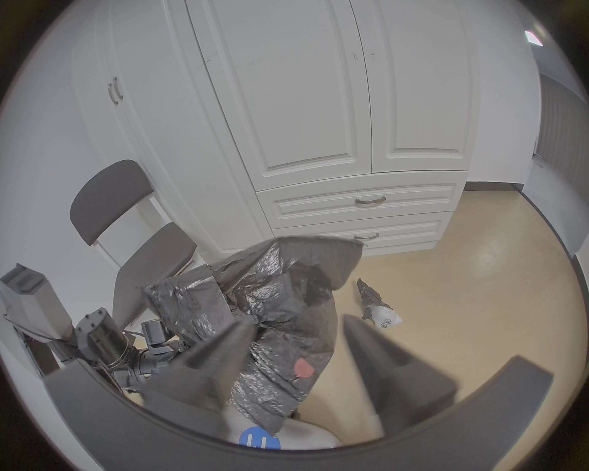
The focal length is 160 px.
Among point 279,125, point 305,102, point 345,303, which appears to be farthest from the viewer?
point 345,303

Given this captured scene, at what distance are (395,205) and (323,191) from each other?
27.7 centimetres

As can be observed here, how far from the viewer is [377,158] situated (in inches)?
16.53

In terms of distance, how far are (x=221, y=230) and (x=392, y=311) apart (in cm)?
79.4

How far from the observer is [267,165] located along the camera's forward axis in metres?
0.476

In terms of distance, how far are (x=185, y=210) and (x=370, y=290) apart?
859 millimetres

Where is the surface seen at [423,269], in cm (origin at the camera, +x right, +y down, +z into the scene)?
(61.3, 15.9, 62.0)

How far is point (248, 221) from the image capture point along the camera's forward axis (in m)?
0.656

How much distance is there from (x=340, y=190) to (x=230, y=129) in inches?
15.56

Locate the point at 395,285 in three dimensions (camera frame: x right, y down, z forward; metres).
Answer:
(0.449, 0.217, 0.615)

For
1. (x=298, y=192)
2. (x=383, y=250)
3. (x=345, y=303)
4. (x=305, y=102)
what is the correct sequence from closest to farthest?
1. (x=305, y=102)
2. (x=298, y=192)
3. (x=345, y=303)
4. (x=383, y=250)

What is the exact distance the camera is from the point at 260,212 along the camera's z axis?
61.5 cm

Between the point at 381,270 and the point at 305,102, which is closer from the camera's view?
the point at 305,102

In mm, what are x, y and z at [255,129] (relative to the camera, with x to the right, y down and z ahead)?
(-113, -306, 397)

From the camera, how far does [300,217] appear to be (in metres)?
0.613

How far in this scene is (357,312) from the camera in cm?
59.1

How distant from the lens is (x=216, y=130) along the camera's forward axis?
397mm

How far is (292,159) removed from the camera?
457 mm

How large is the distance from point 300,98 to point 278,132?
0.372 ft

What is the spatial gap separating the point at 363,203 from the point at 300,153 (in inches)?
10.72

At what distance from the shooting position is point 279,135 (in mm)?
407

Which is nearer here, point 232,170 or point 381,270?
point 232,170

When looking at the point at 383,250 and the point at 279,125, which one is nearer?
the point at 279,125
